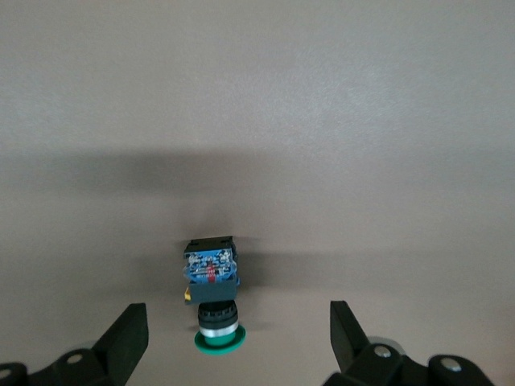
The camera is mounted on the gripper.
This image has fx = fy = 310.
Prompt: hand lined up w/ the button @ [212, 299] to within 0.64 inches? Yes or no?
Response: No

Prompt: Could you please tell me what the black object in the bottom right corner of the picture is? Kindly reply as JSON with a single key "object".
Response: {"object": "gripper finger"}

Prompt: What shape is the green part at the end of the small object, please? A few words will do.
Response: Round, like a disc

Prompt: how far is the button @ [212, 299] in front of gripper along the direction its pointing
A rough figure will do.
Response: Roughly 2 inches ahead of the tips.

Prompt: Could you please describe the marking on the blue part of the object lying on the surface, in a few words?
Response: White and red printed markings

